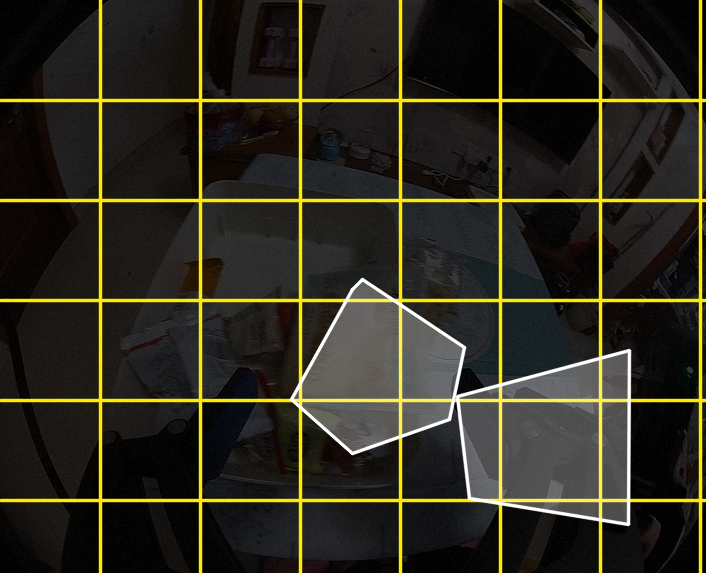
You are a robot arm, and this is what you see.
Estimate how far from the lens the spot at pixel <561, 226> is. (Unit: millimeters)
1203
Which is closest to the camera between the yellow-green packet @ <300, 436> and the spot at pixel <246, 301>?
yellow-green packet @ <300, 436>
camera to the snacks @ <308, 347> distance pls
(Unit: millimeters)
223
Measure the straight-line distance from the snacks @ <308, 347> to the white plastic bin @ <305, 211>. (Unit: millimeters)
196
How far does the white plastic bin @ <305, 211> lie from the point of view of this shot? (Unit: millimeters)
341
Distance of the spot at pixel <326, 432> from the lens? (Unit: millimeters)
186
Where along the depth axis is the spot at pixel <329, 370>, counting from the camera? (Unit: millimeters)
209
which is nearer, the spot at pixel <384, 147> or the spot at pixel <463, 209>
spot at pixel <463, 209>
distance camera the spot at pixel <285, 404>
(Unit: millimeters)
189
